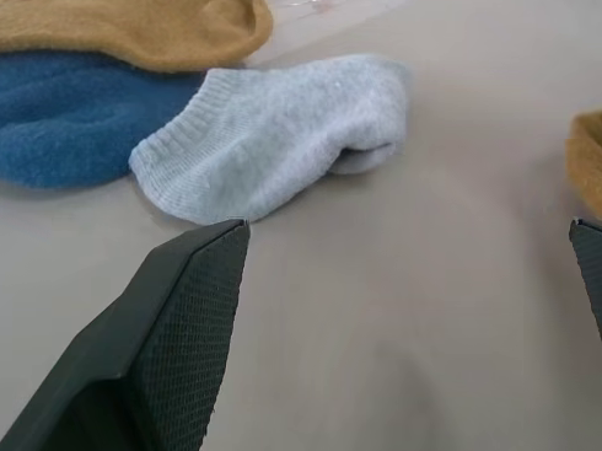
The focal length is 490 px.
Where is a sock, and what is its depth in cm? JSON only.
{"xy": [258, 135], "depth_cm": 19.7}
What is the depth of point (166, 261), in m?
0.08
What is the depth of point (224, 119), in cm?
20.3
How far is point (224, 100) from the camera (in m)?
0.21
